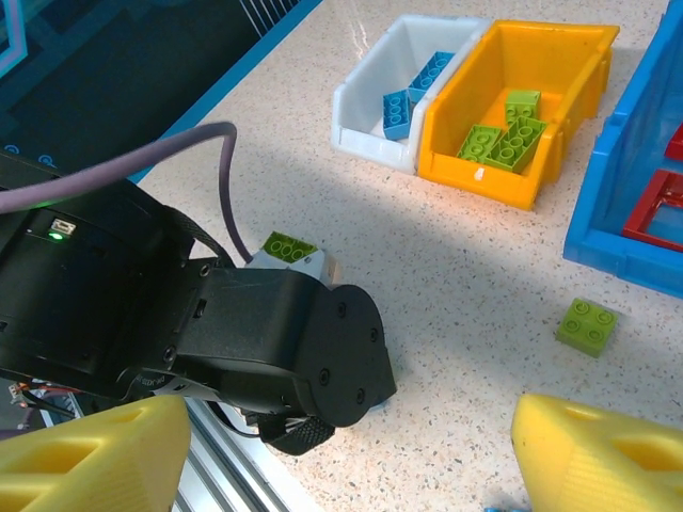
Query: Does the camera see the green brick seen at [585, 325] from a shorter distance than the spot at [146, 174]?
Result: yes
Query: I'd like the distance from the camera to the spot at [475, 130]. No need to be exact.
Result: approx. 45 centimetres
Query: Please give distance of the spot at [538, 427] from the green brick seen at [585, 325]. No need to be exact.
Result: approx. 27 centimetres
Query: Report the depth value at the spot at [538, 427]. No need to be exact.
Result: approx. 8 centimetres
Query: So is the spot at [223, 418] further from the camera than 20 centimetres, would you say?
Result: yes
